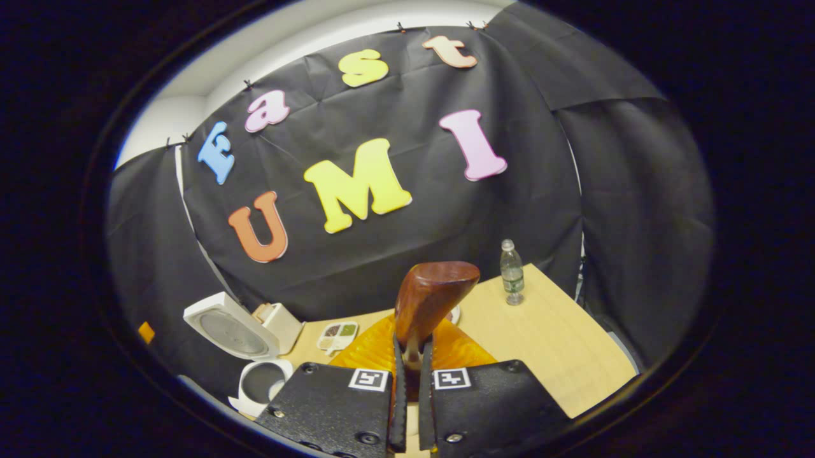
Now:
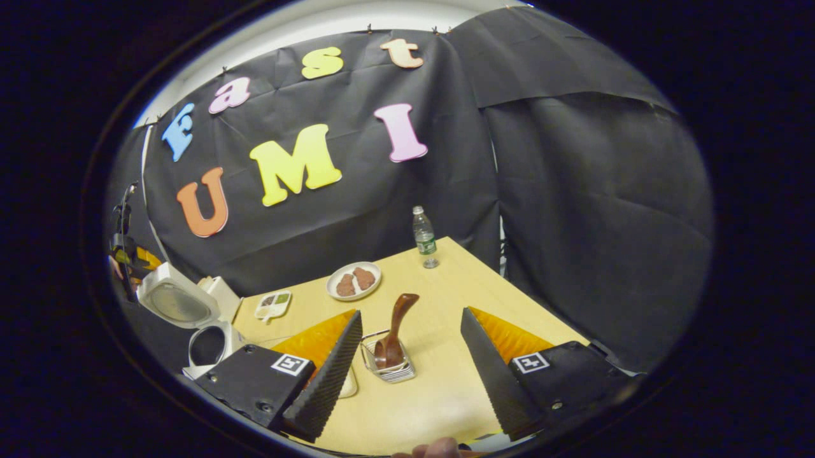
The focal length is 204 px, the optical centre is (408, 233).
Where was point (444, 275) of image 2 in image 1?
[529, 314]
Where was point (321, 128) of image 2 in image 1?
[381, 143]
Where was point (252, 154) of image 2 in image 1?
[306, 175]
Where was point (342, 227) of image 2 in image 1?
[416, 254]
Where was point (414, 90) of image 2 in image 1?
[478, 93]
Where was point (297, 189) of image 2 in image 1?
[362, 215]
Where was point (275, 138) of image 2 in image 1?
[330, 157]
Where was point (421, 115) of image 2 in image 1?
[492, 122]
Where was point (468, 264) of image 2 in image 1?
[556, 302]
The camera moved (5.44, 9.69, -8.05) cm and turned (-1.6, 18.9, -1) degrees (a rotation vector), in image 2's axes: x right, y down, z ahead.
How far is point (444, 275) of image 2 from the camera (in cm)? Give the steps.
In image 1: (529, 314)
Lens distortion: too large to triangulate
Estimated depth ≈ 60.5 cm
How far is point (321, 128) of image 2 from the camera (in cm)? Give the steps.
In image 1: (381, 143)
Lens distortion: too large to triangulate
Estimated depth ≈ 69.6 cm
